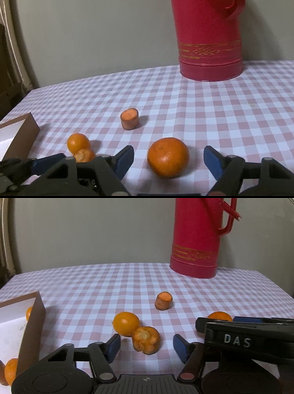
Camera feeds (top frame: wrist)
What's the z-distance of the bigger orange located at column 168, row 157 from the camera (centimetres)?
Close to 14.3 centimeters.
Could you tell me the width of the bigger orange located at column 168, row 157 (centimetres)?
Close to 3.9 centimeters.
